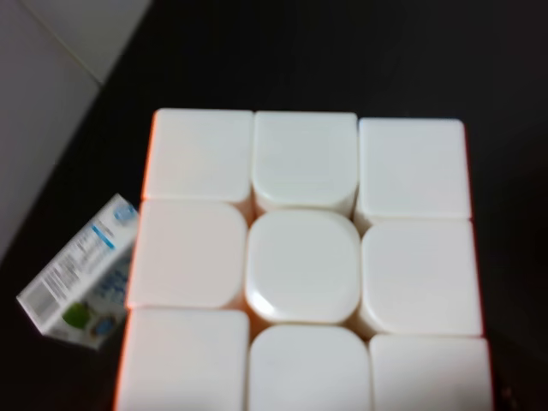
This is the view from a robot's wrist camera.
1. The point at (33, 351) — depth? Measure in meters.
Measured from the camera, the point at (33, 351) is 0.432 m away.
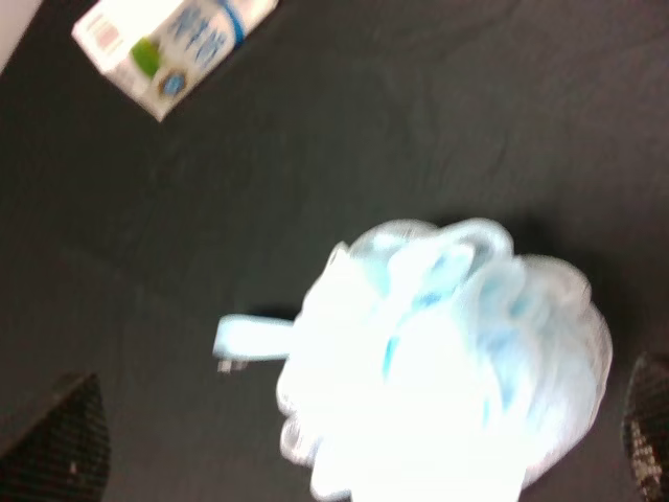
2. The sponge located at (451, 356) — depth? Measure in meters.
Measured from the camera, the sponge located at (451, 356) is 0.250 m away.
